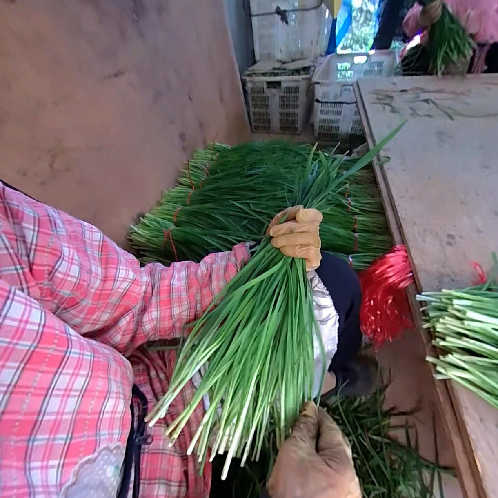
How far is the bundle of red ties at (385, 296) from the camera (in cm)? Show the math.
Opposite edges: (393, 247), (396, 338)
Real size ≈ 18.6 cm
Apparent size = √((396 - 393)² + (338 - 247)²) = 91 px
Focal length ≈ 240 px
Depth = focal length · real size / apparent size = 240 · 18.6 / 91 = 49.1 cm
